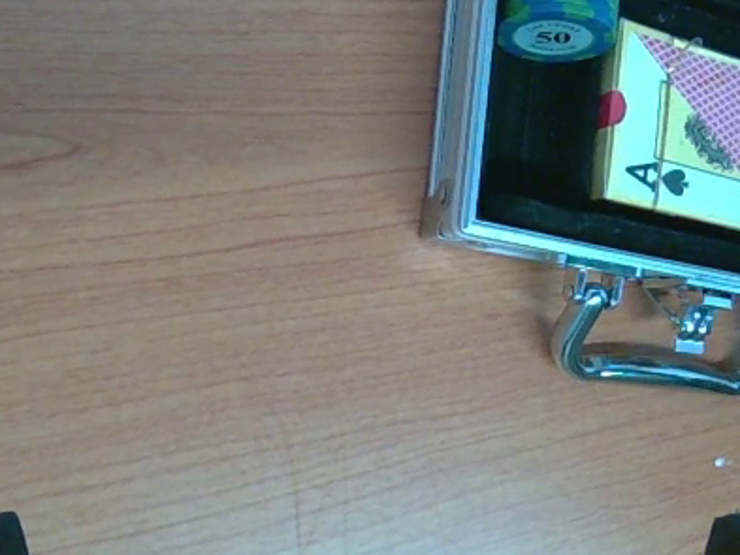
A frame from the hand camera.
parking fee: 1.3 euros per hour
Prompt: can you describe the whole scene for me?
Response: a silver case with a black interior sits at the upper right of a wood-grain surface, with its shiny metal handle sticking out. inside it are a blue and green chip marked 50 and a pack of playing cards showing an ace of spades. the rest of the surface is mostly bare, with dark gripper tips just showing in the bottom corners.

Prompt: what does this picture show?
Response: it shows part of a silver case holding poker chips and playing cards on a wooden surface.

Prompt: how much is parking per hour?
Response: parking costs 1.3 euros per hour.

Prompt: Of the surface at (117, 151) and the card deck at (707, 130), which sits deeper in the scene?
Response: the card deck at (707, 130)

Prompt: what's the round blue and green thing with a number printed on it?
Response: a poker chip

